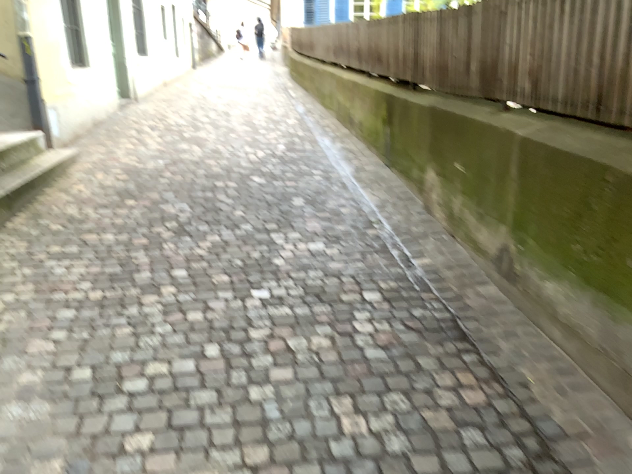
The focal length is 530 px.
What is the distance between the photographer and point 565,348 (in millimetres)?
2303

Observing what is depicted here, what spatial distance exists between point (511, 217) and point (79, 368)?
84.2 inches

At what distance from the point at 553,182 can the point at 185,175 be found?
139 inches

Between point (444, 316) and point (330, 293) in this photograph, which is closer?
point (444, 316)

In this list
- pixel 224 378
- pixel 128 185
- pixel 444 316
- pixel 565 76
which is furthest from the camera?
pixel 128 185

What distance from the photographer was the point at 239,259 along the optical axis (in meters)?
3.23

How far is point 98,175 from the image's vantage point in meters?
4.91

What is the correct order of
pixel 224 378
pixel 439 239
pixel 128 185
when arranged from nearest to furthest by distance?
pixel 224 378 → pixel 439 239 → pixel 128 185

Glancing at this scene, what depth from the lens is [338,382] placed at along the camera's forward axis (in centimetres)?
215

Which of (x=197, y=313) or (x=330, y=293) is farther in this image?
(x=330, y=293)

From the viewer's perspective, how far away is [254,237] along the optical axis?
358 cm

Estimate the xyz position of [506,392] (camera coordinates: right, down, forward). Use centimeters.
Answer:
(78, 62, 211)

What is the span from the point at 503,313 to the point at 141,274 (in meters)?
1.99

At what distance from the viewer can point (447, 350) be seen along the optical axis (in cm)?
238

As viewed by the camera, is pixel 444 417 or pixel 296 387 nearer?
pixel 444 417

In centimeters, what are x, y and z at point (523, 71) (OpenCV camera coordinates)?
(111, -86, 274)

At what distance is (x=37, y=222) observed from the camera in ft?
12.3

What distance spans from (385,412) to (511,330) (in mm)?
874

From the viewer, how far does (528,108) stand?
273cm

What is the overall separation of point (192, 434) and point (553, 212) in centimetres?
174

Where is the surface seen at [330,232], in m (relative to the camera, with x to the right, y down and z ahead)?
(0.14, -0.04, 3.71)

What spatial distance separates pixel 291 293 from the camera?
9.31ft

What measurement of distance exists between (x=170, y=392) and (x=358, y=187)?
303 centimetres
